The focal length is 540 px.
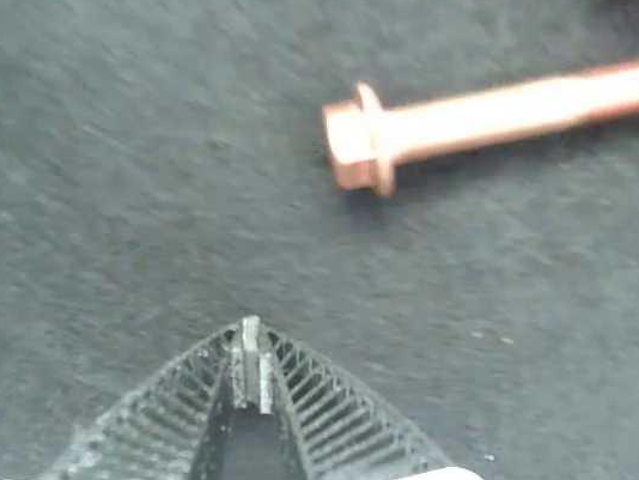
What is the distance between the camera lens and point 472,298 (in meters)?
0.115

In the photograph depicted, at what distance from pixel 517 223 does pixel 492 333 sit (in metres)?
0.024

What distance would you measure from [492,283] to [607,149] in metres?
0.034

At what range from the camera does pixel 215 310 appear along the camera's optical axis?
0.374 ft

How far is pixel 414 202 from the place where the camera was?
4.32 inches

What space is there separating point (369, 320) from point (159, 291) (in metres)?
0.044

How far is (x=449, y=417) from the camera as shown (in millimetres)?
123

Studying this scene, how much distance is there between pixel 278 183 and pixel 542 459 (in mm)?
86

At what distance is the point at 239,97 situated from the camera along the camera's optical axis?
0.104 m

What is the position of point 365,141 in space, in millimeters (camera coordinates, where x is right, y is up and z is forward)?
(8, 17, 97)

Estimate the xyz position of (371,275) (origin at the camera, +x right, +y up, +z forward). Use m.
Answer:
(0.011, -0.007, 0.113)

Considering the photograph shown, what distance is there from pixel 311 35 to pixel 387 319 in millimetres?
59

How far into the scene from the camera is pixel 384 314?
0.116 m

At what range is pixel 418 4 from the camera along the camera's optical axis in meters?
0.100

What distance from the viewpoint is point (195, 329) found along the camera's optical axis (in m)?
0.114

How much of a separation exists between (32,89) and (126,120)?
18 mm

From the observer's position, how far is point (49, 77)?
101mm

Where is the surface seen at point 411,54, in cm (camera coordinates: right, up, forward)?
(1.7, 3.4, 10.3)
